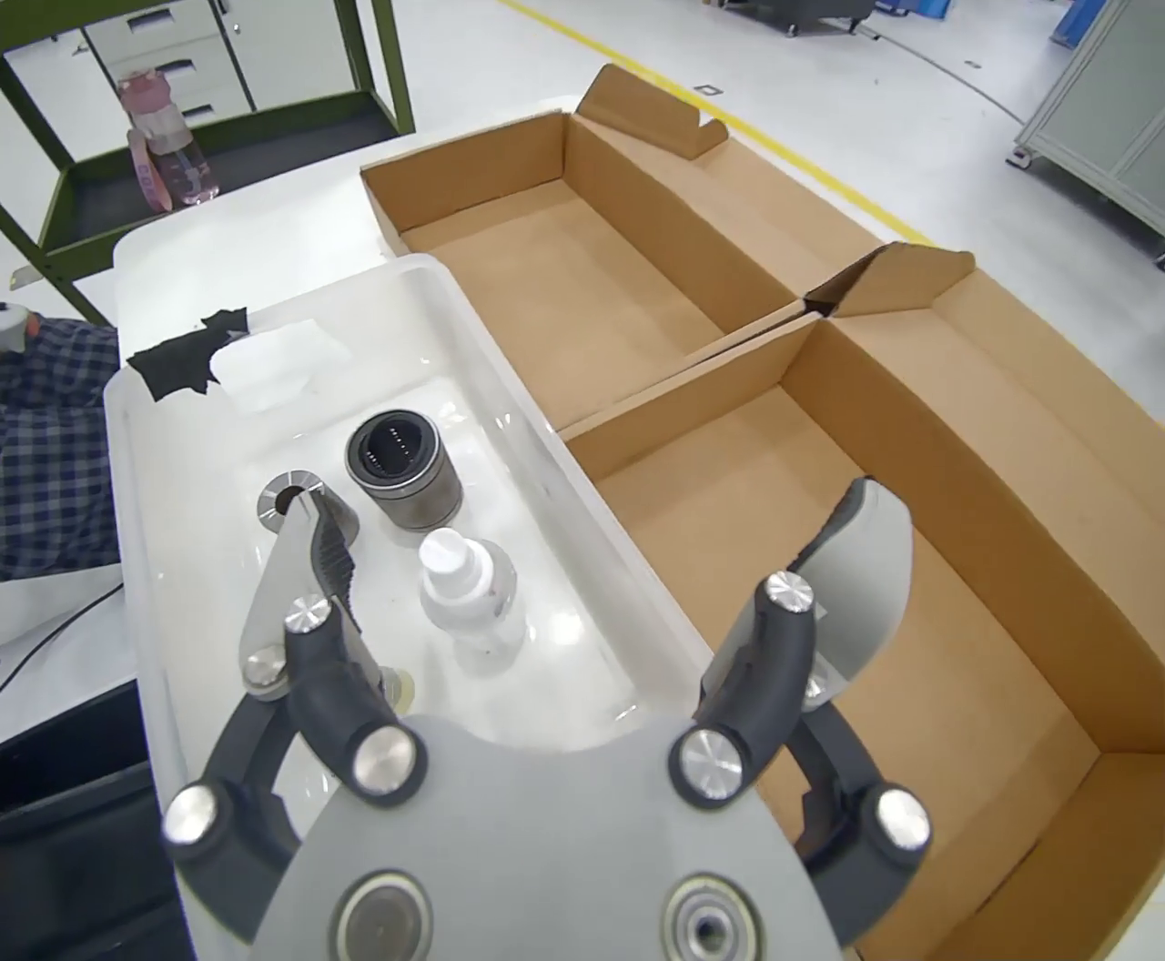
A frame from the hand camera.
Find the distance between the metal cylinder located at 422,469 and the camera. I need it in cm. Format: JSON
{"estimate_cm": 23.1}

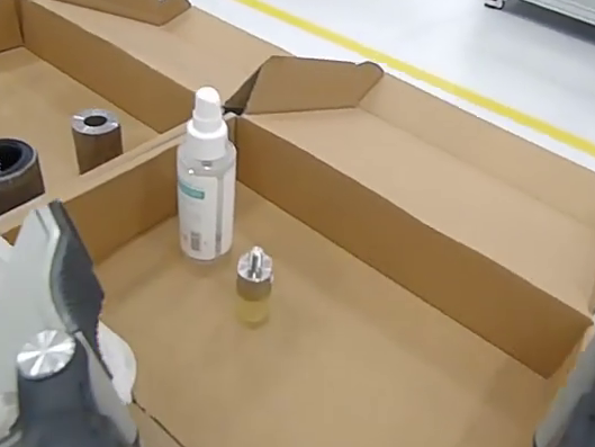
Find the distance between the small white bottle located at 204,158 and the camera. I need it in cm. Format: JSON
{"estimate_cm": 35.8}

